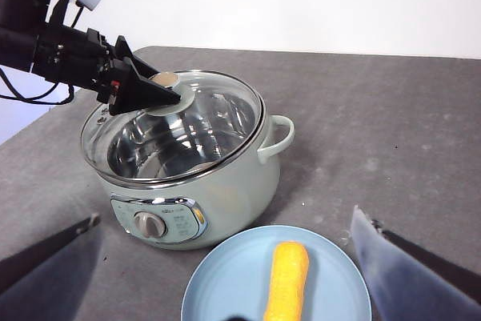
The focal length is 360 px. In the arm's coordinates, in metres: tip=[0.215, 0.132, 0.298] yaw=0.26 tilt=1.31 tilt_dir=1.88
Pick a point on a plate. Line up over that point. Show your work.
Plate: at (210, 309)
Where the gripper would land: below the picture
Offset right in the picture ≈ -0.069 m
Offset up in the picture ≈ 0.132 m
Picture right, in the arm's axes = (cos(yaw), sin(yaw)) = (cos(0.26), sin(0.26)) = (0.966, 0.257)
Picture up, in the arm's axes = (-sin(yaw), cos(yaw)) = (-0.257, 0.966)
Move = offset right · picture right + offset up · picture up = -0.069 · (0.966, 0.257) + 0.132 · (-0.257, 0.966) = (-0.101, 0.110) m
Target = tip + move = (0.215, 0.132) + (-0.101, 0.110) = (0.114, 0.242) m
Distance to move = √((-0.101)² + 0.110²) = 0.149 m
Lined up before moving (within 0.02 m)? 0.149 ≥ 0.02, so no
